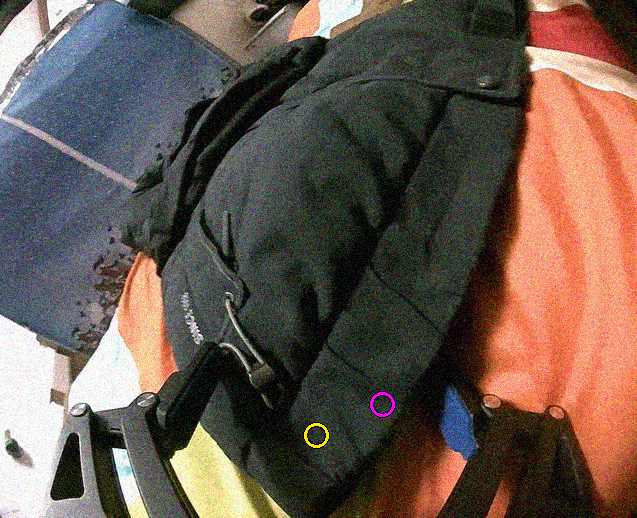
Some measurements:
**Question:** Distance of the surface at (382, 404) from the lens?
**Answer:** Around 7.7 centimeters.

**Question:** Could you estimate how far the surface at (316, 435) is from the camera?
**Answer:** Close to 8.2 centimeters.

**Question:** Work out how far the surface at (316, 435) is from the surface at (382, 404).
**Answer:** Estimated: 2.8 centimeters.

